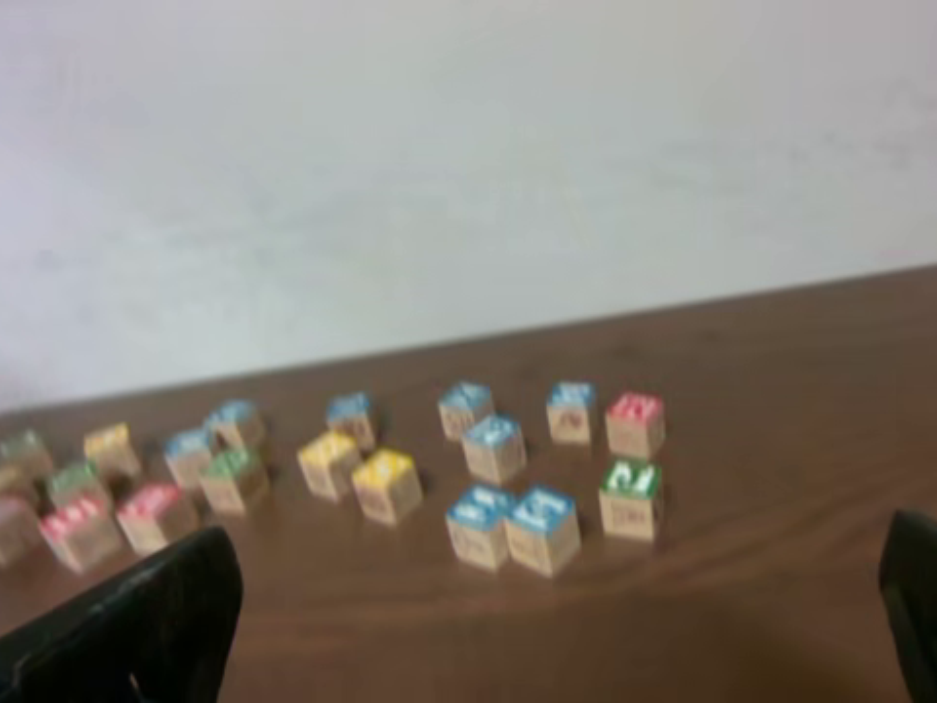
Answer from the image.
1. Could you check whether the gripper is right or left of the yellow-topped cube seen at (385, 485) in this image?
right
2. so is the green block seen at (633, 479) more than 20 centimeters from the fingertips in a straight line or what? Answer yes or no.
yes
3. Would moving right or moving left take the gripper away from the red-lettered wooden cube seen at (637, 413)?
left
